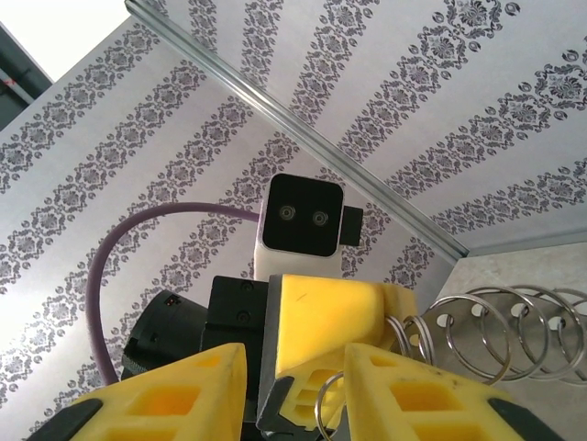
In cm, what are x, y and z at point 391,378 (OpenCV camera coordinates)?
(1.9, 3.1, 7.1)

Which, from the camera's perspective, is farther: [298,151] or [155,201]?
[298,151]

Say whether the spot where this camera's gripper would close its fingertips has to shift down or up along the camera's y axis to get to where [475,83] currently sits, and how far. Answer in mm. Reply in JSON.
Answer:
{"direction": "up", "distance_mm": 221}

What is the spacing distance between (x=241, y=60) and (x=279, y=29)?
0.557 ft

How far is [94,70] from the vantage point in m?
0.780

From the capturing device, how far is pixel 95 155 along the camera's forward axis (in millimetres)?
753

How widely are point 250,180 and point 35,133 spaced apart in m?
0.452

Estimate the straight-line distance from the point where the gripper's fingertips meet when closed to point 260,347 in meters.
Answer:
0.076

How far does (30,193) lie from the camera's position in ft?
2.348

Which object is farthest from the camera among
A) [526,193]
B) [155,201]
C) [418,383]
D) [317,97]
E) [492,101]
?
[155,201]

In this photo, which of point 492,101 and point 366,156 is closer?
point 492,101

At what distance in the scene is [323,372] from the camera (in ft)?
0.361

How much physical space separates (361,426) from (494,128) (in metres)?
0.546

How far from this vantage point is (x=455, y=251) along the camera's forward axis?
83.7 cm

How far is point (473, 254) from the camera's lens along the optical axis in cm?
79.8

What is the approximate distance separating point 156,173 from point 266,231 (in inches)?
25.76

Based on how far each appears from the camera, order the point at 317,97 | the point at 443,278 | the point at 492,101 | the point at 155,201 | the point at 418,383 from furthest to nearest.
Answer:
the point at 443,278, the point at 155,201, the point at 317,97, the point at 492,101, the point at 418,383

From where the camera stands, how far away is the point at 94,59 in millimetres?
784

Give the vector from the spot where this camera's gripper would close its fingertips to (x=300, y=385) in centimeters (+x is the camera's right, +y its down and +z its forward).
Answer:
(0.1, 1.5, 2.0)

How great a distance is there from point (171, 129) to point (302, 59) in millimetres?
331

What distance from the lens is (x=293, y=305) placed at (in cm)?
11.7

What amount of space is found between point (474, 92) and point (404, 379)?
1.685ft

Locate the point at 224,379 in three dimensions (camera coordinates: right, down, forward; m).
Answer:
(-0.014, 0.031, 0.072)

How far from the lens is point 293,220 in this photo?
7.61 inches

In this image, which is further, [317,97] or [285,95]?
[285,95]

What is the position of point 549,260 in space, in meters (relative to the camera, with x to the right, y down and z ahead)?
(0.397, 0.056, 0.554)

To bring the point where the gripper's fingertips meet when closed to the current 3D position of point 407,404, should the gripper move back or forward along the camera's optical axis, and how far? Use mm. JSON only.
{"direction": "back", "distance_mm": 21}
